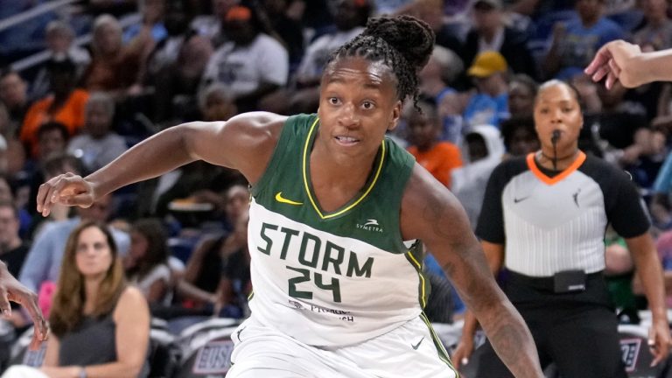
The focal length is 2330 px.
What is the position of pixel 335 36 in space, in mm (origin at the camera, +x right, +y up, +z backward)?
(-4, 1276, -19437)

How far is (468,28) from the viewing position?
1889 centimetres

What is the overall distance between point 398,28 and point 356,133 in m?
0.70

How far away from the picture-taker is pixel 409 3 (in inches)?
768

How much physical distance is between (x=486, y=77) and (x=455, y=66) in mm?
844

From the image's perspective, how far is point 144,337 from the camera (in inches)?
500

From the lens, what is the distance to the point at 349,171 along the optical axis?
7539mm

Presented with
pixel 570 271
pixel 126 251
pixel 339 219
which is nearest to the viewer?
pixel 339 219

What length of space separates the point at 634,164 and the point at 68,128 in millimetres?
6876

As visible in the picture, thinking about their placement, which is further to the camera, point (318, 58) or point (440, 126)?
point (318, 58)

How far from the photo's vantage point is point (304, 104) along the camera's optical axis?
18.3 meters

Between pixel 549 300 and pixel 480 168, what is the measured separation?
459 cm

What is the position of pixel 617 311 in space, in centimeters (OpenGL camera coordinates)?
(144, -63, -1192)

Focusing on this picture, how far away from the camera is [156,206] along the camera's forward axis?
59.8 ft

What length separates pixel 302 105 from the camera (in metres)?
18.3

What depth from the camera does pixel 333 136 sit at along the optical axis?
7273mm

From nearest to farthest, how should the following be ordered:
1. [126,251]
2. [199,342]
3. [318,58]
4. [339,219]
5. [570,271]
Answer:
[339,219], [570,271], [199,342], [126,251], [318,58]

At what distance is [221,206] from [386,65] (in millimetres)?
10123

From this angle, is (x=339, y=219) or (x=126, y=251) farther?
(x=126, y=251)

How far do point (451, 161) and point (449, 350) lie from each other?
388 cm

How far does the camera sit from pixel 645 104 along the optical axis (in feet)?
54.7

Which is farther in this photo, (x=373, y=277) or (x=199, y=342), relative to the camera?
(x=199, y=342)

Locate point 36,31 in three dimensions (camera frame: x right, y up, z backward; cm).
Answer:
(-317, 166, -2462)
